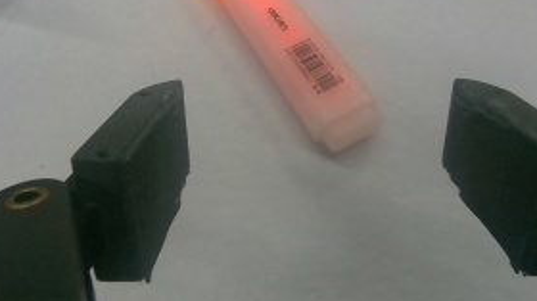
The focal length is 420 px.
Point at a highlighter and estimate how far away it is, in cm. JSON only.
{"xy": [288, 39], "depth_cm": 15.2}
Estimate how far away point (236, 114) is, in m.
0.154
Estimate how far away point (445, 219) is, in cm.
13.2
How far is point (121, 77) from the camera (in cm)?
16.4
